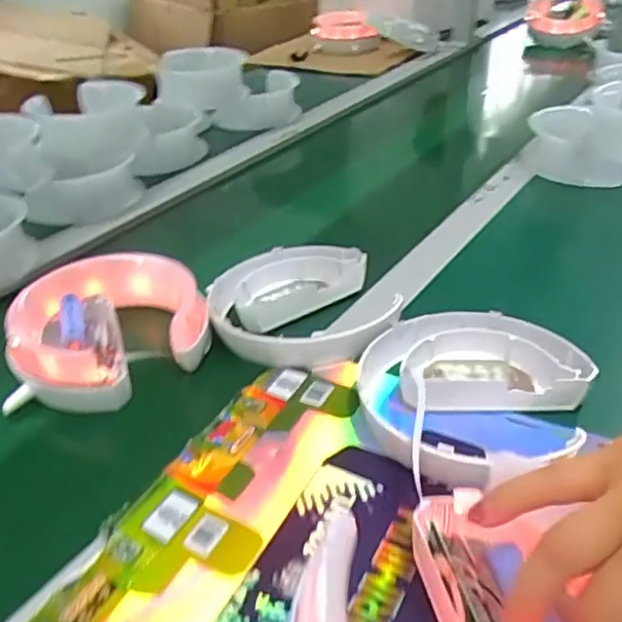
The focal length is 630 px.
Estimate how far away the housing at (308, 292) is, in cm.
54.9
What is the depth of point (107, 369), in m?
0.48
